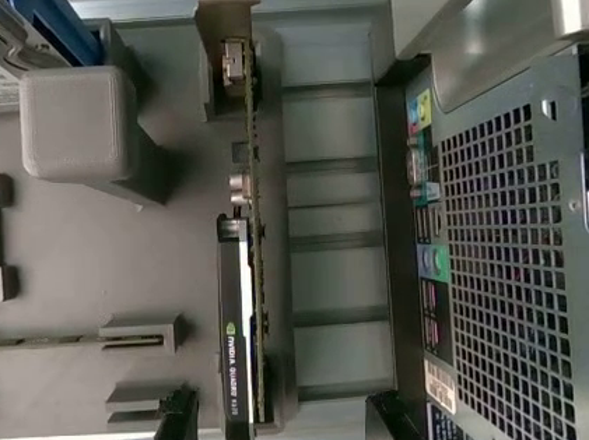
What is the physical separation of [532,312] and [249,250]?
0.10 meters

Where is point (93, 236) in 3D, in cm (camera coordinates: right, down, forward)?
(-10.4, 0.9, 27.8)

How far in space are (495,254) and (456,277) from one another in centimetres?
3.9

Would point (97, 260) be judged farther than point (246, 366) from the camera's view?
Yes

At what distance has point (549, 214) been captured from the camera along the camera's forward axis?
162 mm

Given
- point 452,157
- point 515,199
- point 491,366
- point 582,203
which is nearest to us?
point 582,203

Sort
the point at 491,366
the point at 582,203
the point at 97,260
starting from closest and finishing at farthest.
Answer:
the point at 582,203 < the point at 491,366 < the point at 97,260

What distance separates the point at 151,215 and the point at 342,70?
125 millimetres

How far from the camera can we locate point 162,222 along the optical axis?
28.1cm

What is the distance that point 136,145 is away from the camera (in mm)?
154

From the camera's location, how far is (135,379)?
0.28 meters

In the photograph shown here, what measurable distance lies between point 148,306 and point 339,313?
0.10 m

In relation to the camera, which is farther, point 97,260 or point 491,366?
point 97,260

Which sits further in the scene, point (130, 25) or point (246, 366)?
point (130, 25)

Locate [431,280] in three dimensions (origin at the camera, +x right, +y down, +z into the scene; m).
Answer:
(0.064, 0.028, 0.262)

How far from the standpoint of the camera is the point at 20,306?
10.78 inches

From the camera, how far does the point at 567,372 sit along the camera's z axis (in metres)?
0.16

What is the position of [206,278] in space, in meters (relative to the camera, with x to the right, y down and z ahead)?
(-0.046, 0.031, 0.283)

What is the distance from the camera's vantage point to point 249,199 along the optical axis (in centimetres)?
20.9

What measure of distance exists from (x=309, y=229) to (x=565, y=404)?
0.516ft

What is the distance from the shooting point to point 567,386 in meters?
0.16

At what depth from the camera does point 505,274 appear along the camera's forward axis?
0.627 feet

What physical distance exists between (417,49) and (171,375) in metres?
0.19
